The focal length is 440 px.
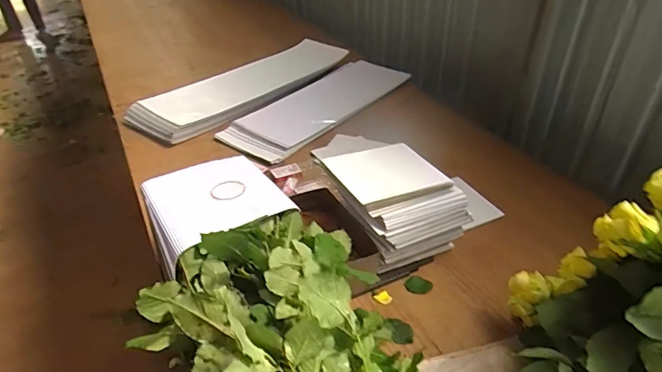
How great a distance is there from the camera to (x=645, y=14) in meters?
0.948

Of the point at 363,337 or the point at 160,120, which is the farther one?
the point at 160,120

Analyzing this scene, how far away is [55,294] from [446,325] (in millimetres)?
1859

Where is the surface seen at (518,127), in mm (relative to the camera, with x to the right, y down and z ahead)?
(559, -173, 1304)

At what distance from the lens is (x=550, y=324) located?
1.969ft

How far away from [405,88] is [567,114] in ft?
1.620

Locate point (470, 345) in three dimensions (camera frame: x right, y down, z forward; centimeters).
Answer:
(21.9, 25.1, 67.9)

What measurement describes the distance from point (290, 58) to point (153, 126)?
0.594 m

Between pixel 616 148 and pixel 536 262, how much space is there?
45.1 cm

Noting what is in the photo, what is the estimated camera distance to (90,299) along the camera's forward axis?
1.902m

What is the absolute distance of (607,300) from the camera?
0.572m

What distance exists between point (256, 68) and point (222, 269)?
1021 millimetres

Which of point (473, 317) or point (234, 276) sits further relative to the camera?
point (473, 317)

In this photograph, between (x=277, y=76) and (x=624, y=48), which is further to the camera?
(x=277, y=76)

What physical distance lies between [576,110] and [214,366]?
1088 mm

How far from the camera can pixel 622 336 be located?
0.538 meters

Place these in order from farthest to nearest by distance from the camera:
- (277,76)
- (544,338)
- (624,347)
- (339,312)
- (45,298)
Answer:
(45,298), (277,76), (544,338), (624,347), (339,312)

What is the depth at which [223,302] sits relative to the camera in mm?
497

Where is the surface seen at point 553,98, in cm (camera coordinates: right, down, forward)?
(60.3, -23.7, 118.8)

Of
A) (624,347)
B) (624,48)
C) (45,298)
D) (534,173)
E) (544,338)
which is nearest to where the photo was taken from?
(624,347)

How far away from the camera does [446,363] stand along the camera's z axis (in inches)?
25.59

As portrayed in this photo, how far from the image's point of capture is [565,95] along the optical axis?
115.5 cm

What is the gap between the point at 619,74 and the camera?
1.026m
